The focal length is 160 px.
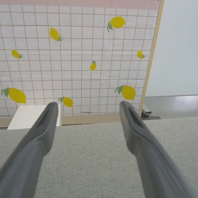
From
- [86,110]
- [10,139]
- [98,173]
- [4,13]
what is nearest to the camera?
[98,173]

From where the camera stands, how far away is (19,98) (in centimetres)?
79.0

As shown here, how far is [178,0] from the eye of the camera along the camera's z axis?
0.91 metres

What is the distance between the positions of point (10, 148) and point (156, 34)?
77.9cm

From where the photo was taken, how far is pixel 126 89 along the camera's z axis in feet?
2.91

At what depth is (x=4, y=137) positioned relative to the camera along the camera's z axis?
0.31 meters

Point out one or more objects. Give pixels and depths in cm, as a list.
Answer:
- white box (32, 115): 74.2 cm
- tiled wall (38, 60): 72.1 cm

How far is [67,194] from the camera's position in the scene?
20.3 centimetres

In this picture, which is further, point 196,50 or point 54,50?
point 196,50

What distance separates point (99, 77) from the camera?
0.82 m

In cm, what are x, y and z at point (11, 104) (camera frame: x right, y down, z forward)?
(-46.8, 3.0, 79.7)

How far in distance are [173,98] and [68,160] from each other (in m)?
1.15

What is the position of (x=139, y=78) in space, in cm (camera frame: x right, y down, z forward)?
(21.5, -11.0, 87.4)

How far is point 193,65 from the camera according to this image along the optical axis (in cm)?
113.1

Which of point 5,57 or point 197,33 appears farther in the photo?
point 197,33

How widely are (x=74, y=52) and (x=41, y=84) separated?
0.769 ft

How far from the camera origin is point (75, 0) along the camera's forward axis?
2.105 feet

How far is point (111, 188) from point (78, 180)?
0.156ft
